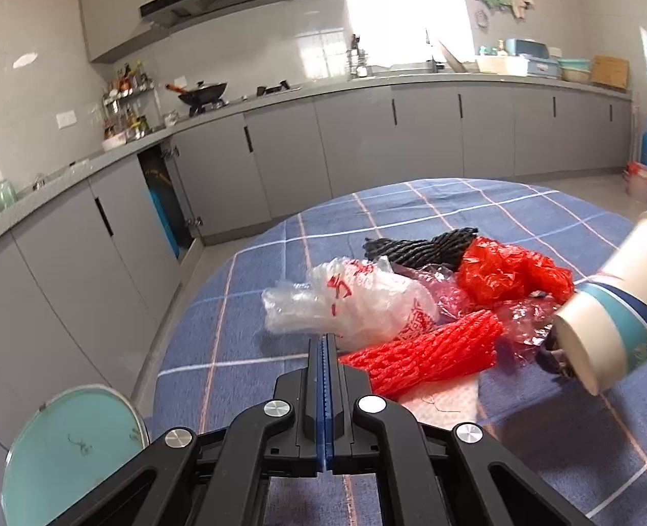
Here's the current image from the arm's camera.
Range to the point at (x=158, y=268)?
4.1 ft.
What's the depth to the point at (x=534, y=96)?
5.0 ft.
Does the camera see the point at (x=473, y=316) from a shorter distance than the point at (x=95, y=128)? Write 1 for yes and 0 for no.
1
